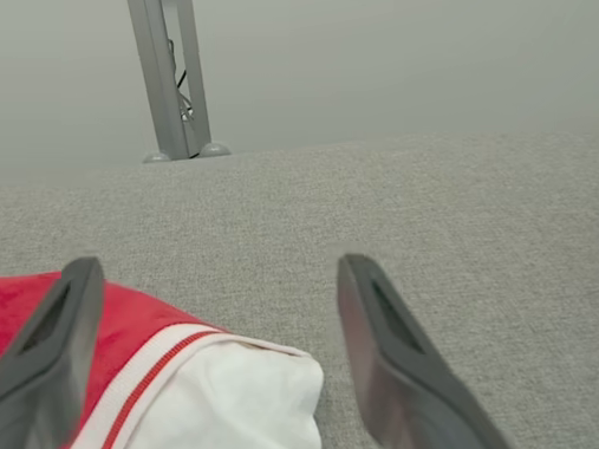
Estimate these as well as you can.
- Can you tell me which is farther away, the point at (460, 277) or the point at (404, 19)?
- The point at (404, 19).
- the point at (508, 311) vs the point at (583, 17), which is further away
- The point at (583, 17).
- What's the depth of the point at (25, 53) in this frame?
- 62.6 centimetres.
